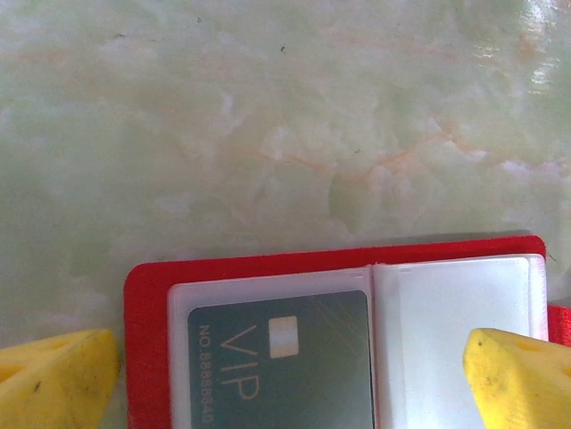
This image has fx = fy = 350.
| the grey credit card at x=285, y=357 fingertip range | 13mm |
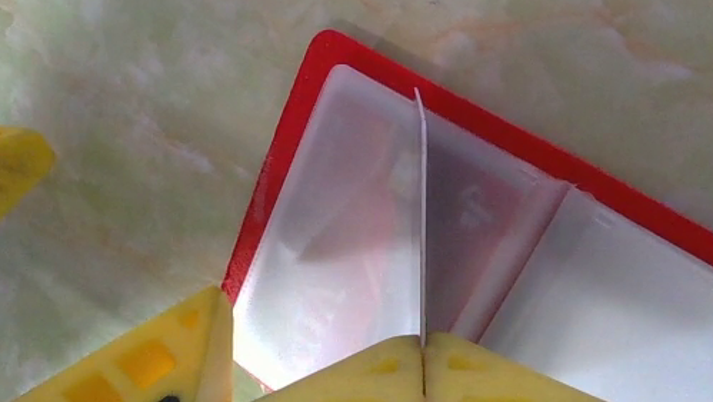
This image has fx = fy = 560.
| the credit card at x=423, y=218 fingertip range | 50mm |
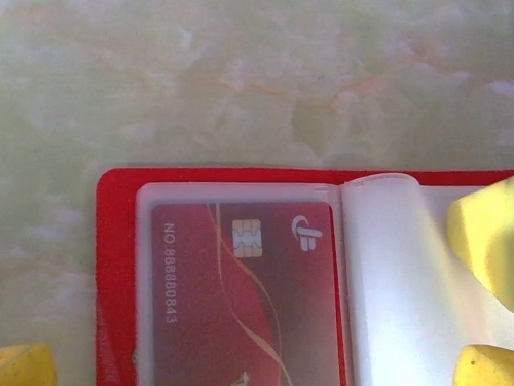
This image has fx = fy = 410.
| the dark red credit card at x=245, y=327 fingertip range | 18mm |
